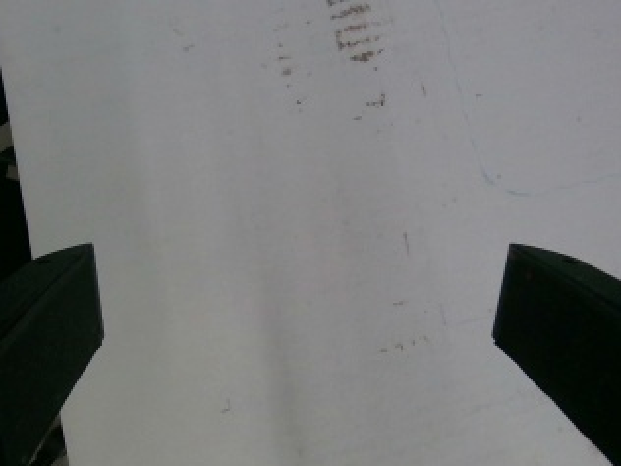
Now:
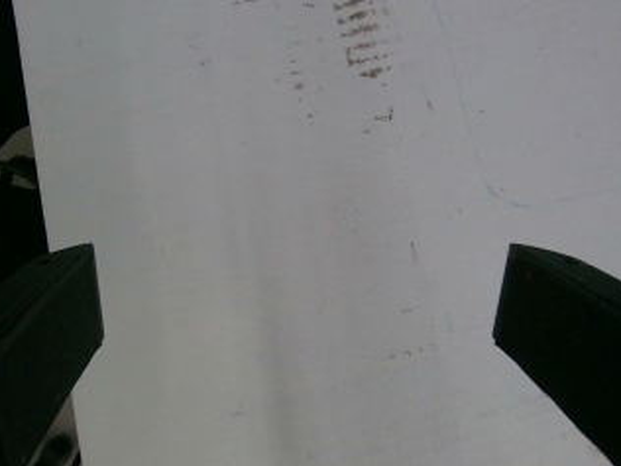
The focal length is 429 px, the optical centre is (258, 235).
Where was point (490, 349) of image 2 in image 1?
[486, 344]
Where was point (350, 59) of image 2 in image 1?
[341, 43]
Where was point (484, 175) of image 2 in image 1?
[480, 163]
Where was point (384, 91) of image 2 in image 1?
[376, 75]
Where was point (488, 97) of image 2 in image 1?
[485, 80]
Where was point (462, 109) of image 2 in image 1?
[458, 93]
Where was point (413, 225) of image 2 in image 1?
[406, 215]
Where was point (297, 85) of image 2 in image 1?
[285, 70]
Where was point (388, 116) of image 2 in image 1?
[380, 102]
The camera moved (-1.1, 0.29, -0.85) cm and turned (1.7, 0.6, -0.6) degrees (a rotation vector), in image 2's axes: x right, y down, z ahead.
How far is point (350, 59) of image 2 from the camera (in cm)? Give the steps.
Same point in image 1: (341, 43)
Lens distortion: small
Corrected for the turn = (341, 43) rotated by (-1.7, -0.6, 0.6) degrees = (337, 59)
Parallax in x = 337 - 350 = -13 px
Pixels from centre = 337 - 258 = 79 px
Depth = (focal length * move right - pixels from centre * move ahead) / parallax = (429 * (-1.1) - 79 * (-0.85)) / (-13) = (-471.9 - (-67.15)) / (-13) = -404.75 / (-13) = 31.1 cm
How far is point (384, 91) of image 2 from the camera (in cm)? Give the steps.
Same point in image 1: (376, 75)
Lens distortion: small
Corrected for the turn = (376, 75) rotated by (-1.7, -0.6, 0.6) degrees = (372, 91)
Parallax in x = 372 - 384 = -12 px
Pixels from centre = 372 - 258 = 114 px
Depth = (focal length * move right - pixels from centre * move ahead) / parallax = (429 * (-1.1) - 114 * (-0.85)) / (-12) = (-471.9 - (-96.9)) / (-12) = -375 / (-12) = 31.2 cm
